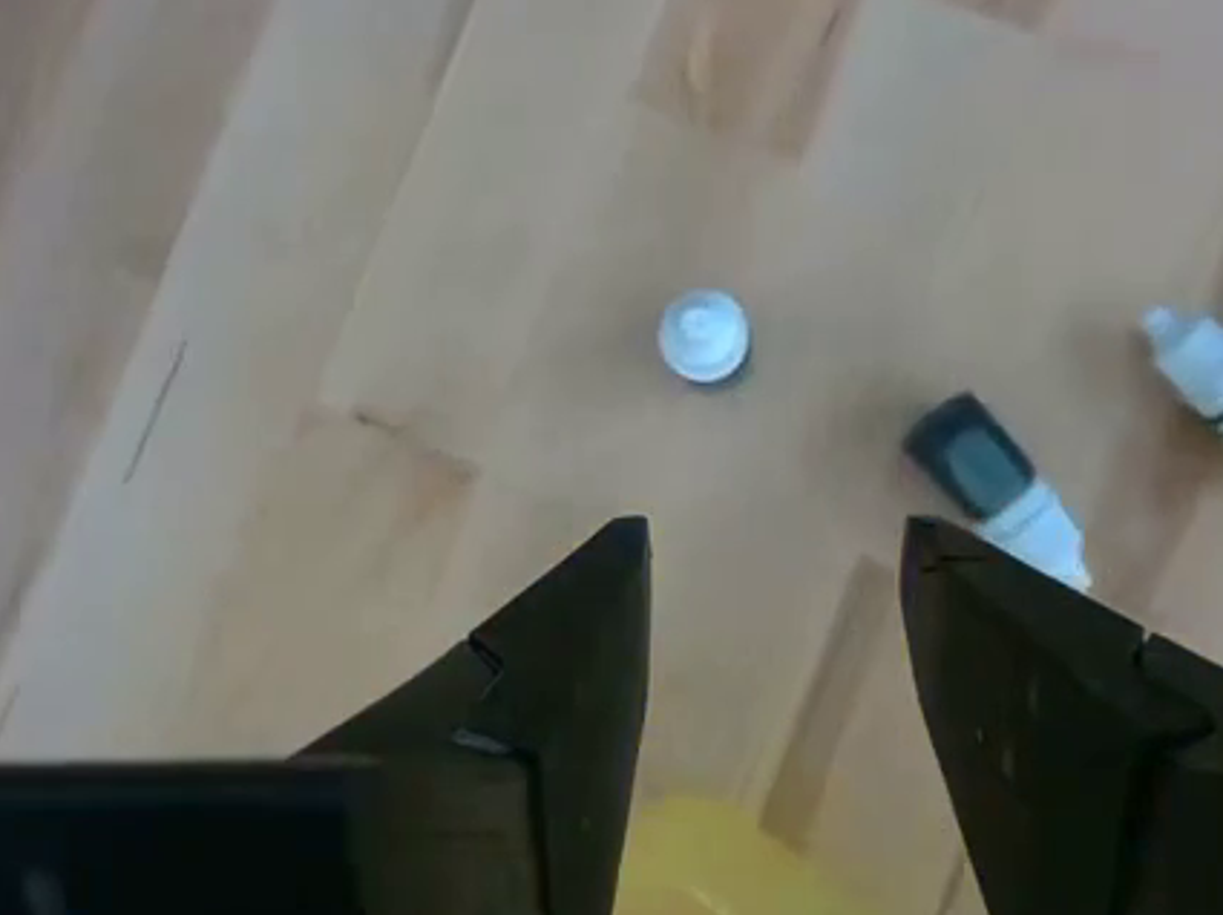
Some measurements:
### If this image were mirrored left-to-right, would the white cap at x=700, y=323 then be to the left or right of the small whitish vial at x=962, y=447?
right

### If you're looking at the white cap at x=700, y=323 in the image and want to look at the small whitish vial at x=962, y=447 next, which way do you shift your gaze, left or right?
right

